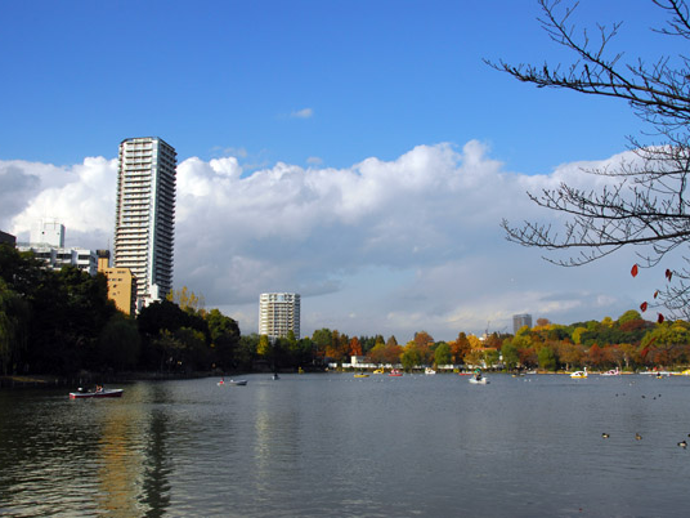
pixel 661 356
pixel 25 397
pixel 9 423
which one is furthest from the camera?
pixel 25 397

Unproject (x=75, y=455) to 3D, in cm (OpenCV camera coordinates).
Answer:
(-918, 669, 2179)

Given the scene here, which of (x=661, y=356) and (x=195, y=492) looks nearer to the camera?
(x=661, y=356)

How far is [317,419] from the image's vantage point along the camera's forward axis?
119ft

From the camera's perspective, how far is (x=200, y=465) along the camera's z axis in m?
19.9

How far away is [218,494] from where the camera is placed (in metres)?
16.0

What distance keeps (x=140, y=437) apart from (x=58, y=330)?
44793 mm

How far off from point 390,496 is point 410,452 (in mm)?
7301

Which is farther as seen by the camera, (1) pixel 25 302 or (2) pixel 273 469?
(1) pixel 25 302

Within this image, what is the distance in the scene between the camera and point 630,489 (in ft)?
55.7

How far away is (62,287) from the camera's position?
225 ft

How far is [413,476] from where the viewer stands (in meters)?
18.6

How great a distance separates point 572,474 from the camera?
1880cm

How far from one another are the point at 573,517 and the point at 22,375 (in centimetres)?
6643

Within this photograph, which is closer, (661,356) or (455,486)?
(661,356)

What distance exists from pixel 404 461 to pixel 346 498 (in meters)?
5.54

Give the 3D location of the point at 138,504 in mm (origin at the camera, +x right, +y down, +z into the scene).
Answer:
(-4822, 5727, 14907)

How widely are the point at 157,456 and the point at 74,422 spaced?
13.0 metres

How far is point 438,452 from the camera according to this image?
23107mm

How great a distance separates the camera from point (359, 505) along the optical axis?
1510 cm

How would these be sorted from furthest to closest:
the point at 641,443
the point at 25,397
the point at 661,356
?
the point at 25,397 → the point at 641,443 → the point at 661,356

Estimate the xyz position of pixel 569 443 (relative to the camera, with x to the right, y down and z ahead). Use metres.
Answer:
(9.16, 7.53, 25.65)

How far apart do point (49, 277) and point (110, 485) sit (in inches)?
2268
